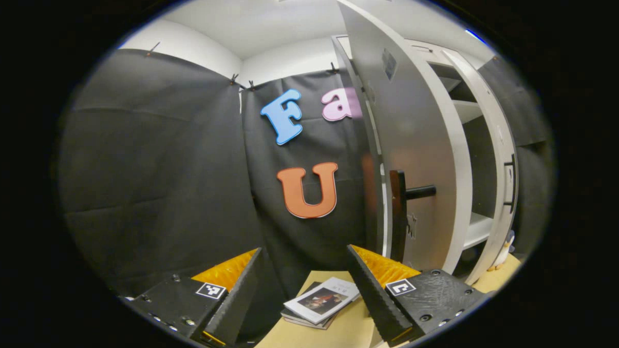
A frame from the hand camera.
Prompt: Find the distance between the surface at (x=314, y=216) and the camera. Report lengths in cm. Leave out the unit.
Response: 85.9

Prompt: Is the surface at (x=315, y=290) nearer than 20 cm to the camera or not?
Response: nope

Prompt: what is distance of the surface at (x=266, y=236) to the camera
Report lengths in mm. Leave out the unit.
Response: 910

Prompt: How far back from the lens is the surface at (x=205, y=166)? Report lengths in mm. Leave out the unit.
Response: 620

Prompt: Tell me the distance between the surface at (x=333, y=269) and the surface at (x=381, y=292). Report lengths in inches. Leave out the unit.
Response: 38.2

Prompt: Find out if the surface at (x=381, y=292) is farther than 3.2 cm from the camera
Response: yep

